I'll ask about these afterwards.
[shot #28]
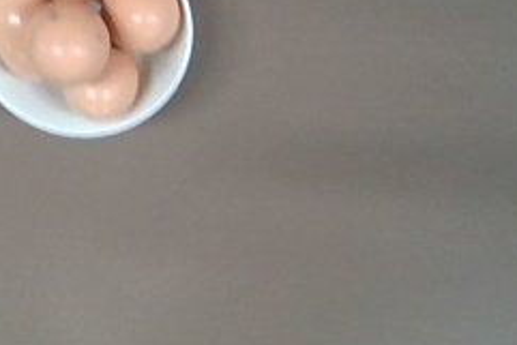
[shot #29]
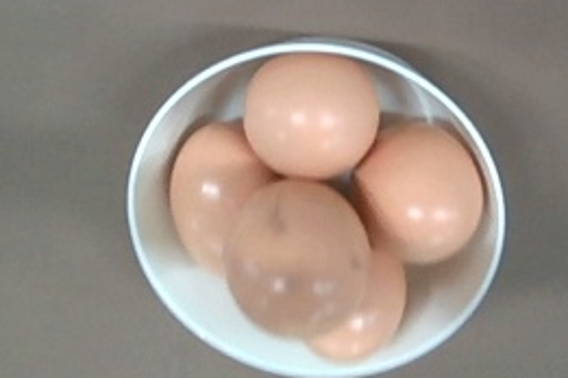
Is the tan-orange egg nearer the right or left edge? right
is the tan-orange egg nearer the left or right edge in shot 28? left
